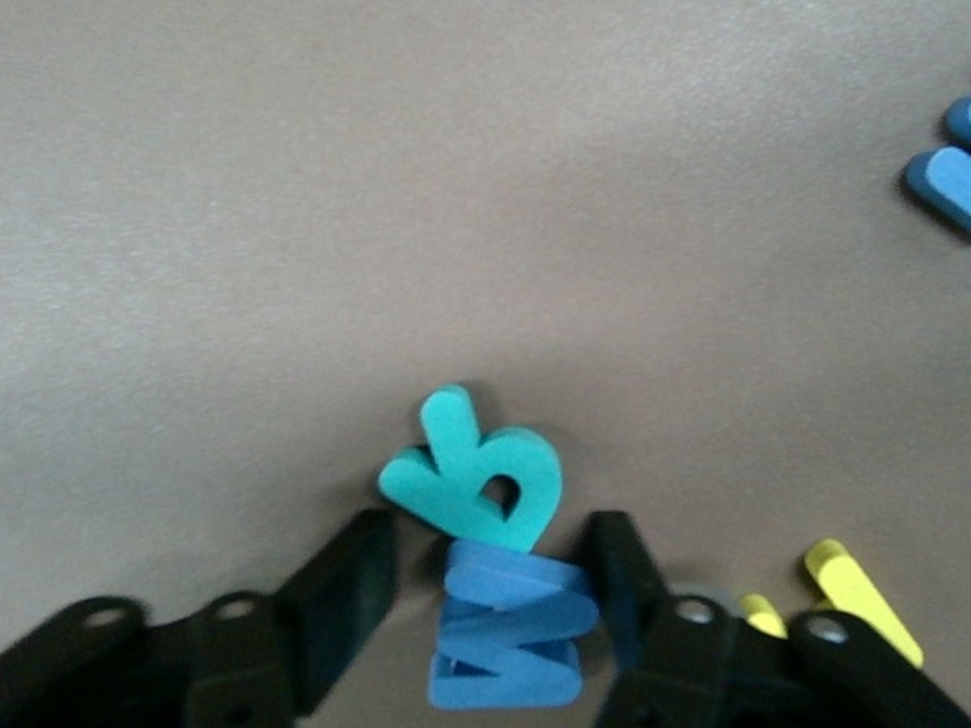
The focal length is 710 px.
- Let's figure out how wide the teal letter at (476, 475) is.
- 0.029m
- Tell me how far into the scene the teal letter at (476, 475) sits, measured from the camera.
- 0.141m
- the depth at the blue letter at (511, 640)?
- 0.141m
